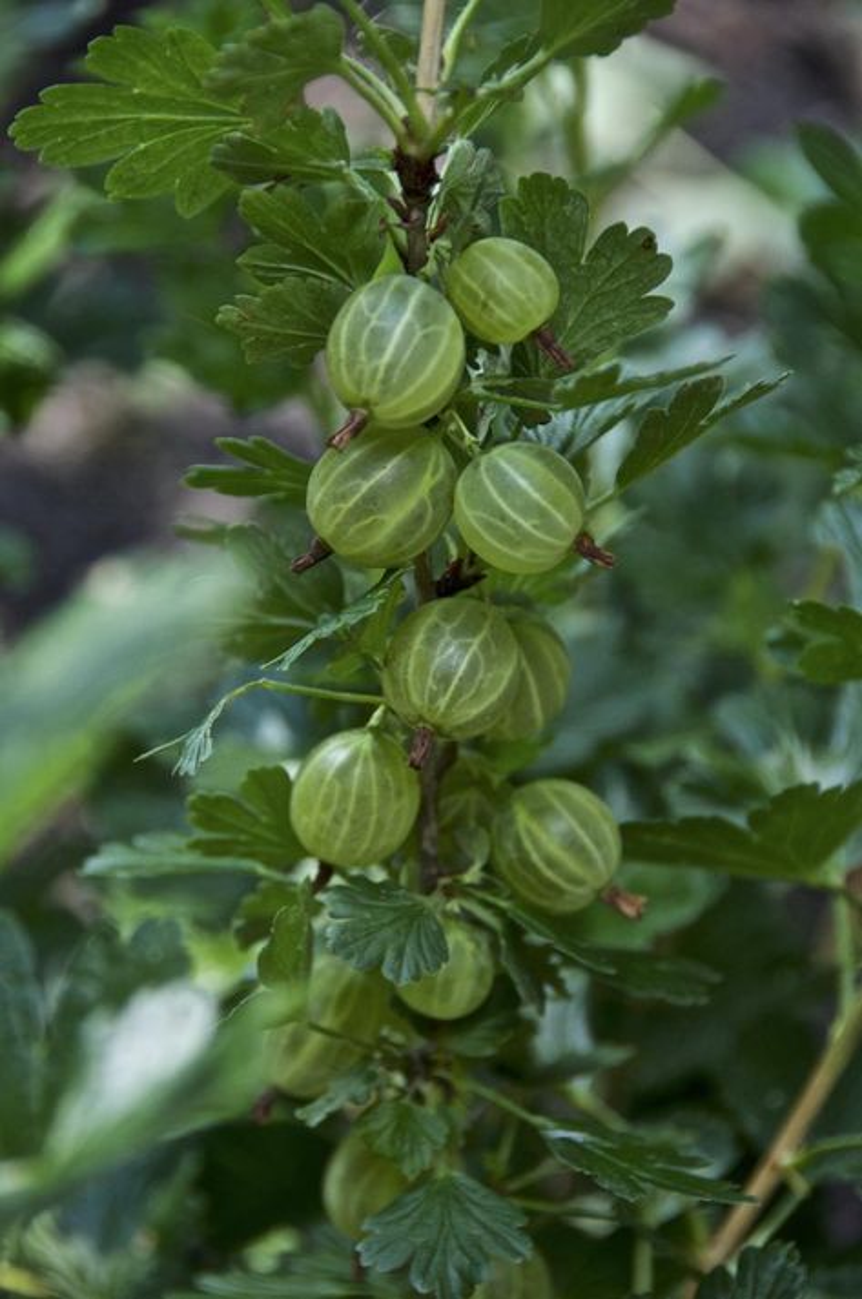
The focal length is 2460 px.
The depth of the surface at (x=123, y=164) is 12.6 in.
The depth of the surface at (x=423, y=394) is 11.7 in.
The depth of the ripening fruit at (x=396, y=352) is 11.4 in.
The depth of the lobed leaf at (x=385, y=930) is 12.3 in.
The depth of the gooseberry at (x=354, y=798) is 12.4 in.
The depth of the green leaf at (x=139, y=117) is 12.4 in.
